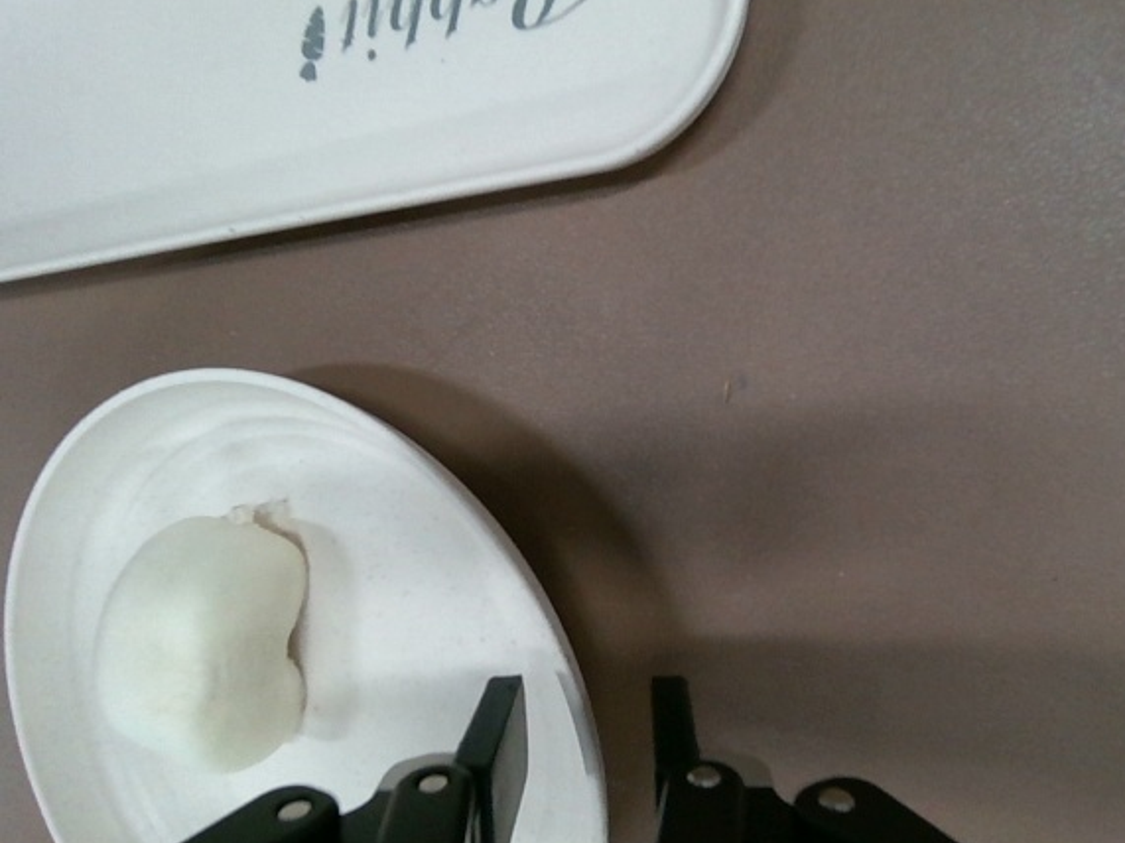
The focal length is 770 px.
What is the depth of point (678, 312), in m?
0.165
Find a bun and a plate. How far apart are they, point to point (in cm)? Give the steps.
Bun: pixel (199, 639), depth ≈ 18.2 cm
Plate: pixel (395, 538), depth ≈ 19.5 cm
Offset in the image plane ≈ 4.9 cm
Depth offset = 19.5 − 18.2 = 1.3 cm
Distance = √(offset in the image plane² + depth offset²) = √(4.9² + 1.3²) = 5.1 cm
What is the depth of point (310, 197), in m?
0.191
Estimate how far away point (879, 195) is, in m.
0.148
